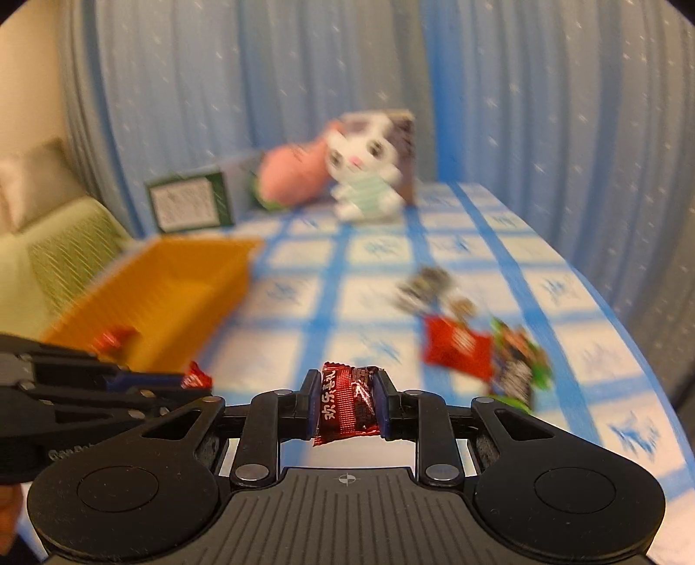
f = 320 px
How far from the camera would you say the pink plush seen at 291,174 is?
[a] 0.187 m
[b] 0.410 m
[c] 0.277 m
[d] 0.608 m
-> d
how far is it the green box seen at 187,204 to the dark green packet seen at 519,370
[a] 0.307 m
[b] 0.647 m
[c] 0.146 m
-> b
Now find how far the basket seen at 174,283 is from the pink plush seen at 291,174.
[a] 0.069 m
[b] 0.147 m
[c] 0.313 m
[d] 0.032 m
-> c
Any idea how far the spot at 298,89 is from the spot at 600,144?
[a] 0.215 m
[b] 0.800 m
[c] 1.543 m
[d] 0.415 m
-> b
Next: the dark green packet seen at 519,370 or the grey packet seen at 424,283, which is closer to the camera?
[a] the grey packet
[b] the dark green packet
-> b
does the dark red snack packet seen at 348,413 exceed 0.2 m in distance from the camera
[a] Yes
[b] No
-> b
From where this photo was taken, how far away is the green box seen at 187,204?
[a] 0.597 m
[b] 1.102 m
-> a
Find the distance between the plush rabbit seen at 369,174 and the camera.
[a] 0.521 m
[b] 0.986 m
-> a
